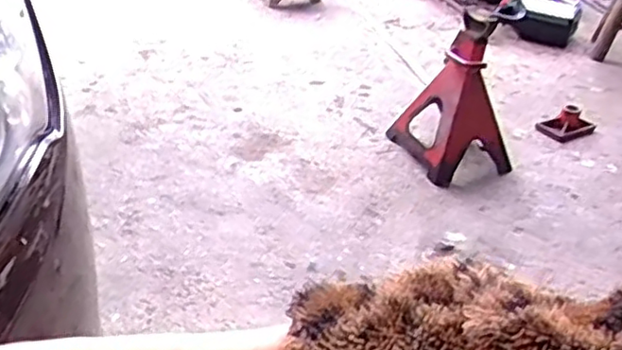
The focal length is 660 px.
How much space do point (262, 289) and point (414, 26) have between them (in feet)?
4.301

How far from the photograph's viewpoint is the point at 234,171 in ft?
5.249

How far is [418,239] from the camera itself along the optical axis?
1414mm

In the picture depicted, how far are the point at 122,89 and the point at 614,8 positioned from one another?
73.35 inches

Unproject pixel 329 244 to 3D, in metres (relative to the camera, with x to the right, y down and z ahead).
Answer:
(0.039, 0.146, 1.394)

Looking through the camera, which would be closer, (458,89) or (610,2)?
(458,89)

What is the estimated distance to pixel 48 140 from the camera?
0.474 m

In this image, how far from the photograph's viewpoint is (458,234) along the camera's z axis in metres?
1.439

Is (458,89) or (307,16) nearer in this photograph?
(458,89)

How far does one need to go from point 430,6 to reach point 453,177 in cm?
96.7

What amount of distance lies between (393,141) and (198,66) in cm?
68.1

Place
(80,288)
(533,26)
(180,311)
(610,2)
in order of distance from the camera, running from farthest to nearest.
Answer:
(610,2) > (533,26) > (180,311) > (80,288)

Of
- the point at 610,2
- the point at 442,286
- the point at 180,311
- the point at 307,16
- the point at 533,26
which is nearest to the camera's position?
the point at 442,286

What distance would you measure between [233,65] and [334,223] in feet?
2.505

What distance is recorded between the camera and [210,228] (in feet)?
4.588

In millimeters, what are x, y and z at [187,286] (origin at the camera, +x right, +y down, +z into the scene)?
(-235, 211, 1254)

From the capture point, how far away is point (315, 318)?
0.892 feet

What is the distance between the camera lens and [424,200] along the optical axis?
1535 millimetres

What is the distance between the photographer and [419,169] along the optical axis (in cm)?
164.1

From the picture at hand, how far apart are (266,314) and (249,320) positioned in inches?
1.34

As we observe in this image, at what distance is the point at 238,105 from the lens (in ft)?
5.988

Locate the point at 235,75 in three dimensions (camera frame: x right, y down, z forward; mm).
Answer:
(-224, -298, 1959)
